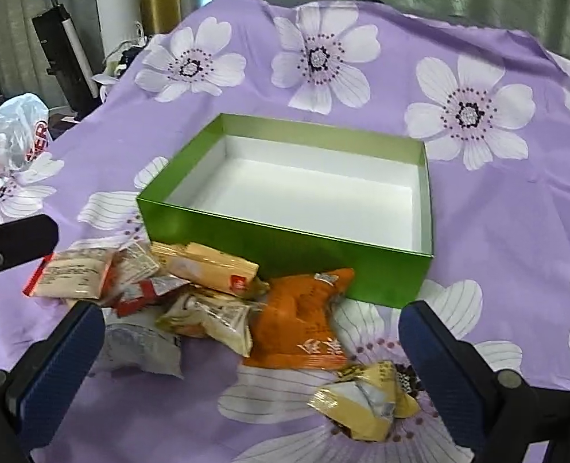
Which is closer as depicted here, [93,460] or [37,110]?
[93,460]

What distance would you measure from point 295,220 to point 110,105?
1.554 feet

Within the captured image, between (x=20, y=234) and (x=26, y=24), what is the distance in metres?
2.110

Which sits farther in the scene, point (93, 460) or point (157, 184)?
point (157, 184)

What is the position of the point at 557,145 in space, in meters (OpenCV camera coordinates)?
(0.455, -0.128, 0.442)

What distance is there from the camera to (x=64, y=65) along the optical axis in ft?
3.688

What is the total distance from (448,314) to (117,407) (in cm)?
29.2

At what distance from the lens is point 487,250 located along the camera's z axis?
355 mm

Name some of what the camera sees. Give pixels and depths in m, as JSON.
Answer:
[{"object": "beige packet", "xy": [77, 276], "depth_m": 0.284}, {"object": "yellow packet", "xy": [363, 402], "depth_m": 0.196}, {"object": "orange packet", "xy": [301, 316], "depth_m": 0.248}]

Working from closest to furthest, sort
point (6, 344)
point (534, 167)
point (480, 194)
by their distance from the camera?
point (6, 344) → point (480, 194) → point (534, 167)

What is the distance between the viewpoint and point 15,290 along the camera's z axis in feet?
0.959

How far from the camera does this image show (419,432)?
0.218 m

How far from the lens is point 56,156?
1.593 ft

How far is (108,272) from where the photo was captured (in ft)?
1.009

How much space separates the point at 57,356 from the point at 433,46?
2.161 feet

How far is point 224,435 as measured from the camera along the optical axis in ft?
0.715

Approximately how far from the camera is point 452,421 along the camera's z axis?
2.93 inches

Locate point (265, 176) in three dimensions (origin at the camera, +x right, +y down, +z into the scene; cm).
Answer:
(-2.5, -7.2, 45.8)
